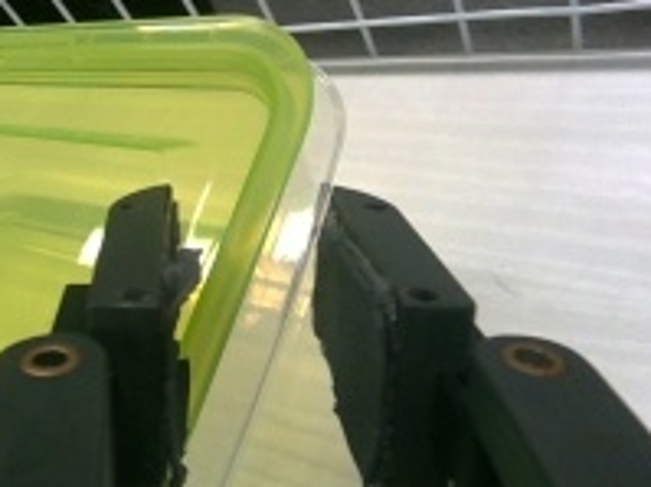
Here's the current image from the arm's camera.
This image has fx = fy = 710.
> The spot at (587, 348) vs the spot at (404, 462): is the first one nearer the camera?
No
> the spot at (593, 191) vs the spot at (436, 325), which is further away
It's the spot at (593, 191).
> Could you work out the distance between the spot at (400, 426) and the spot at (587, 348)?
They're about 69 mm apart.
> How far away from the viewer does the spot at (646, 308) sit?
Roughly 139 mm from the viewpoint.
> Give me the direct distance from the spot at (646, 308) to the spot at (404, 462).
About 76 mm apart.
